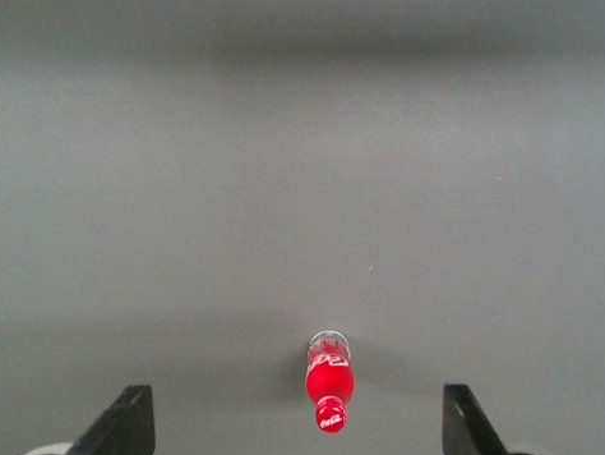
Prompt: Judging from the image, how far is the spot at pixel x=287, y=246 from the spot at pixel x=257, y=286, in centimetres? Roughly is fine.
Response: 6 centimetres.

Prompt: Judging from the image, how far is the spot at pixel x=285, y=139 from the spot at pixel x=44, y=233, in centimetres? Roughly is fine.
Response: 32 centimetres.

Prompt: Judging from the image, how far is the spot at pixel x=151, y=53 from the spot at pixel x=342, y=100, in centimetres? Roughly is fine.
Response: 24 centimetres.

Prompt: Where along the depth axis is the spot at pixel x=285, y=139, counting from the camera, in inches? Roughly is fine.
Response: 24 inches.

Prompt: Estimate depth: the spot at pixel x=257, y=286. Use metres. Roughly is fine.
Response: 0.63 metres.

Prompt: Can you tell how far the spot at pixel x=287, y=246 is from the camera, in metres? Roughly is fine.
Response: 0.63 metres.

